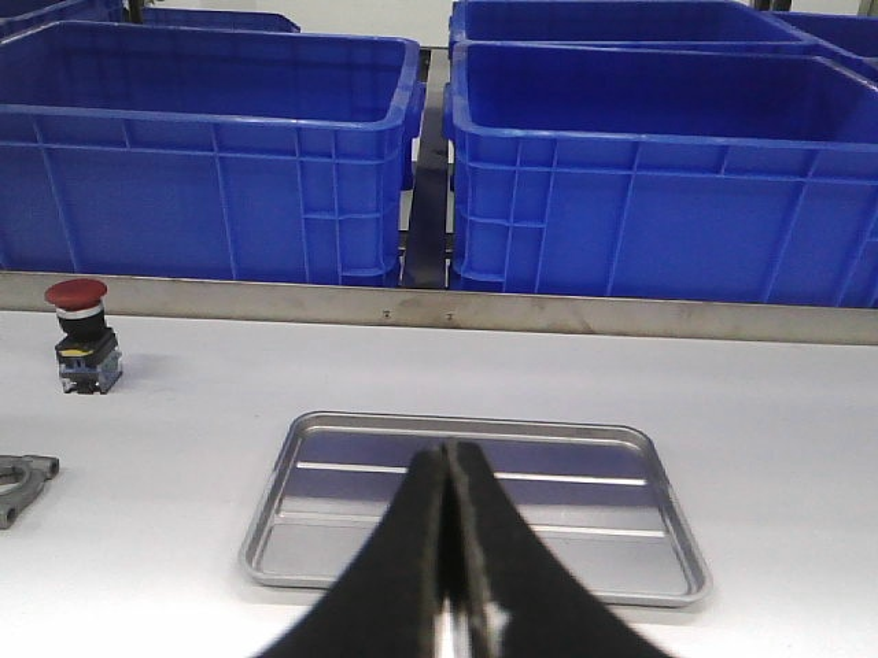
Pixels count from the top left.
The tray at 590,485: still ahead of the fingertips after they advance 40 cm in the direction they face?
No.
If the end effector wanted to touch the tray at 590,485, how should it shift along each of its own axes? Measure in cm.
right 9.0, down 17.2, forward 25.3
